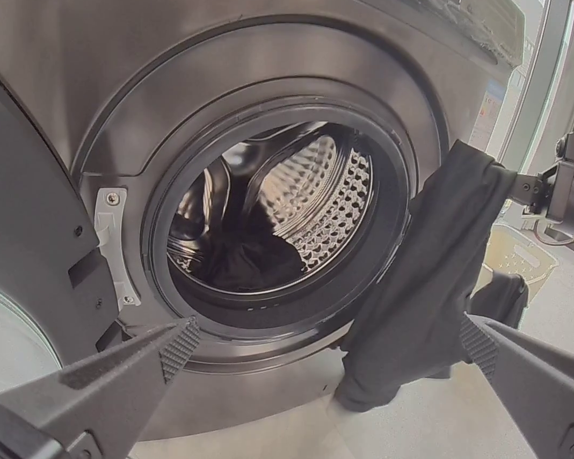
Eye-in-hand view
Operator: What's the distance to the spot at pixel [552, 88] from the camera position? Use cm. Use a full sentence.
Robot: The z-distance from the camera to the spot at pixel [552, 88] is 122.2 centimetres.
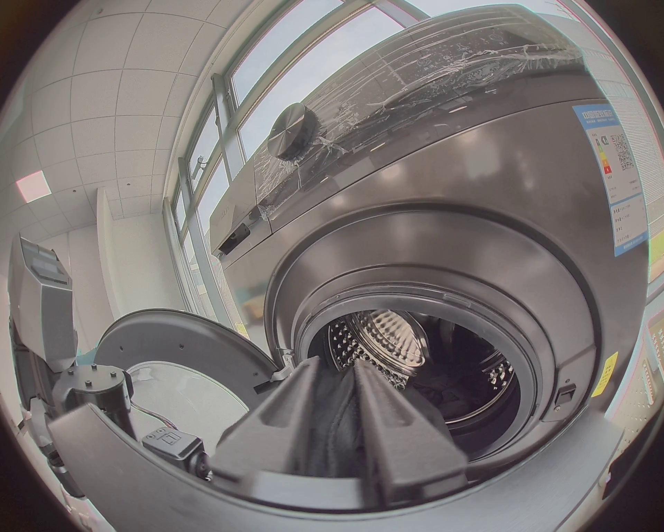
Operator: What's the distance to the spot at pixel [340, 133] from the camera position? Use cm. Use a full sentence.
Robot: The z-distance from the camera to the spot at pixel [340, 133] is 12.5 centimetres.
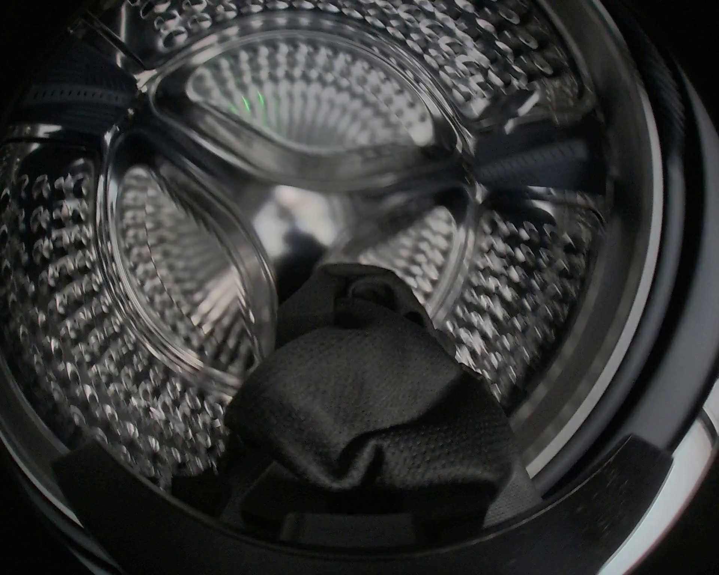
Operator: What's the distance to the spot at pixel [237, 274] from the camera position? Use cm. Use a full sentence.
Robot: The z-distance from the camera to the spot at pixel [237, 274] is 17.2 centimetres.
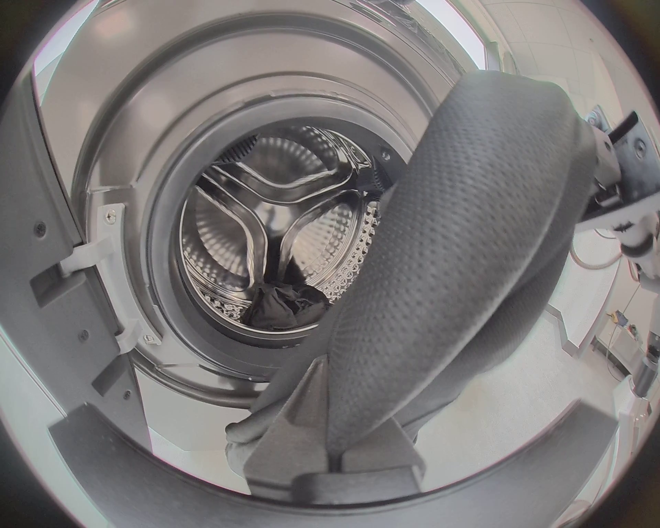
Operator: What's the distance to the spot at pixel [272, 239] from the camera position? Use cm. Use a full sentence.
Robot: The z-distance from the camera to the spot at pixel [272, 239] is 40.5 centimetres.
